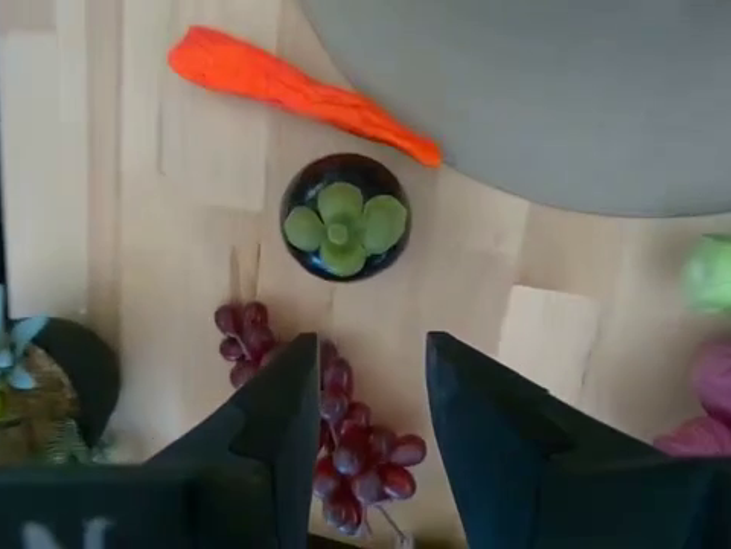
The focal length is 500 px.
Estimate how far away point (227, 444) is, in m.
0.061
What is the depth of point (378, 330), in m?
0.285
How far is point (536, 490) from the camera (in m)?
0.056
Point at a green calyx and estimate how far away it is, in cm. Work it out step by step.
Location: (352, 229)
Edge pixels: (309, 252), (386, 195)
Span in pixels = √((386 − 309)² + (252 − 195)²) = 96 px
Physical span ≈ 4.2 cm
Distance = focal length × physical span ÷ span in pixels = 500 × 4.2 ÷ 96 = 21.9 cm
